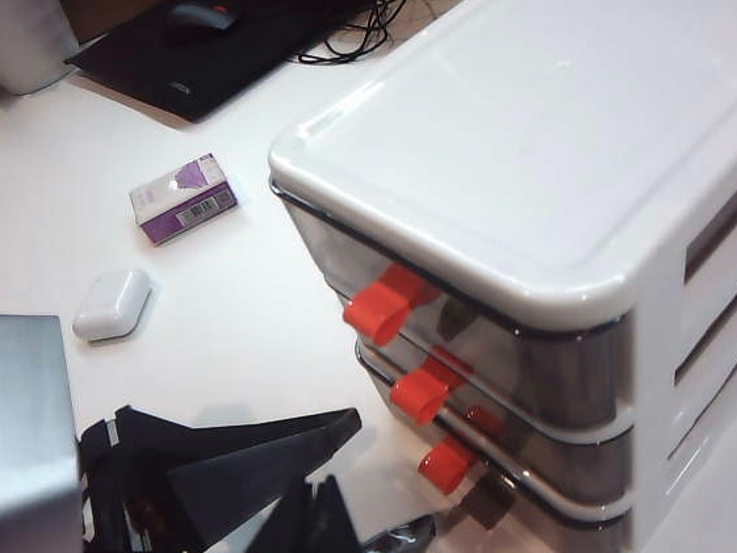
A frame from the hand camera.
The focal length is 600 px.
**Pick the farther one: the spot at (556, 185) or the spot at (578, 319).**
Checking the spot at (556, 185) against the spot at (578, 319), the farther from the camera turns out to be the spot at (556, 185).

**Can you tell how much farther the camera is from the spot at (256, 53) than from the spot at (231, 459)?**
The depth of the spot at (256, 53) exceeds that of the spot at (231, 459) by 16.7in.

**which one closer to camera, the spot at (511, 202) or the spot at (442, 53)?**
Looking at the spot at (511, 202) and the spot at (442, 53), the camera sits closer to the spot at (511, 202).

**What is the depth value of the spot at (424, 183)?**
In camera coordinates, the spot at (424, 183) has a depth of 6.5in.

